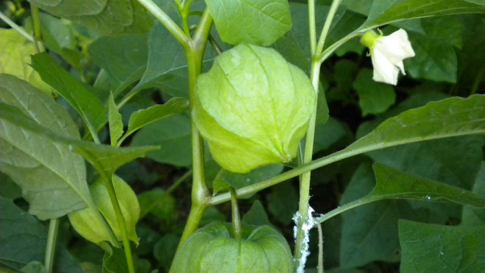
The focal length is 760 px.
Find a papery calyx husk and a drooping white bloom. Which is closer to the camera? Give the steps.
Papery calyx husk: pixel (253, 107), depth ≈ 22.6 cm
Drooping white bloom: pixel (388, 54), depth ≈ 24.9 cm
Compare the depths: 22.6 < 24.9
Closer to the camera: papery calyx husk
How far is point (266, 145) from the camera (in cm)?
22.8
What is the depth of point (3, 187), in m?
0.349
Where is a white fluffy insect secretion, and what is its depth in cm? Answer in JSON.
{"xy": [306, 235], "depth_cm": 25.8}
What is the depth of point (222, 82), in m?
0.229
